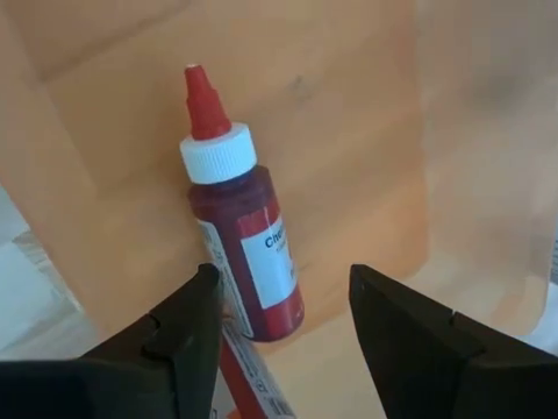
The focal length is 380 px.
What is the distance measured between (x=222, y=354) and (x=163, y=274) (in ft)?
0.15

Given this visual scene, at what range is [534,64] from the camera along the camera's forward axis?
0.24m

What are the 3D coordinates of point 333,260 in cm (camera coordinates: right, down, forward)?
(3.1, 2.9, 22.2)

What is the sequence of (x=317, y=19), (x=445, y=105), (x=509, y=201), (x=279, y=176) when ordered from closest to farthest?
(x=317, y=19)
(x=279, y=176)
(x=445, y=105)
(x=509, y=201)

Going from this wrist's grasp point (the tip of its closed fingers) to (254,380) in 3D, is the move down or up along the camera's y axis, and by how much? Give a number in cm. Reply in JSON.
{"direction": "down", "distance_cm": 5.2}

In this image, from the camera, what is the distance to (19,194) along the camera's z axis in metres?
0.14

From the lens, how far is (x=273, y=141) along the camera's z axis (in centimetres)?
17.7

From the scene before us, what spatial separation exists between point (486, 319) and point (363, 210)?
7.35 inches

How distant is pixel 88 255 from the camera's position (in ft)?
0.52

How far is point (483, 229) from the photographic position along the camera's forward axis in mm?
276

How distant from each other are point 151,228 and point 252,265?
1.99 inches

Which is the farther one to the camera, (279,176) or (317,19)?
(279,176)

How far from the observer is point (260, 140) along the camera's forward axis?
17.4cm

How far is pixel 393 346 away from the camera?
0.263 feet

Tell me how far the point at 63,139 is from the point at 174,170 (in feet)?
0.15

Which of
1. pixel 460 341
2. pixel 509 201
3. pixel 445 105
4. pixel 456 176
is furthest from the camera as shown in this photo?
pixel 509 201

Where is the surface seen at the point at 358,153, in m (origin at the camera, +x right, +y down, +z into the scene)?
(0.041, -0.030, 0.202)

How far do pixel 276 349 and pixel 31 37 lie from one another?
19.7 cm

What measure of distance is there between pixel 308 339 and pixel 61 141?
0.588 feet

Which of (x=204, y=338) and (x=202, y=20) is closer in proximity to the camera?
(x=204, y=338)

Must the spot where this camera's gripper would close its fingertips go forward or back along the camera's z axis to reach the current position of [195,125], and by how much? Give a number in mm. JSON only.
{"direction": "forward", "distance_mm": 27}

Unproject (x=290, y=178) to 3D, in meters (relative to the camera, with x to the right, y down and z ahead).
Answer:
(0.005, -0.015, 0.189)

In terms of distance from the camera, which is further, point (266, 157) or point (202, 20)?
point (266, 157)

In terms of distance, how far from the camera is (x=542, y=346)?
15.24 inches

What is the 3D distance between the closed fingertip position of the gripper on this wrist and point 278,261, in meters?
0.05

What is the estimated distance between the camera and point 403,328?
0.08 metres

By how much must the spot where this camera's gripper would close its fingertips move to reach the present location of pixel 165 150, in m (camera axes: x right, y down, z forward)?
(-0.050, -0.044, 0.047)
